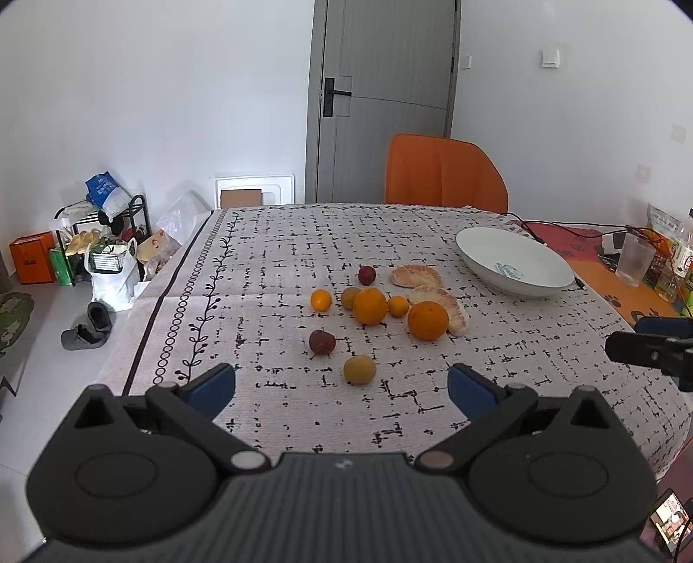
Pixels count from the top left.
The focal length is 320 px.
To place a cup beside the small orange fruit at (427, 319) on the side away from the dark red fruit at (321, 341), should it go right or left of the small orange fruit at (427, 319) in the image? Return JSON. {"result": "right"}
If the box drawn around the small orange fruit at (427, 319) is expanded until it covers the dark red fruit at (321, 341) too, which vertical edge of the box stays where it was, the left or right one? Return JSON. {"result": "right"}
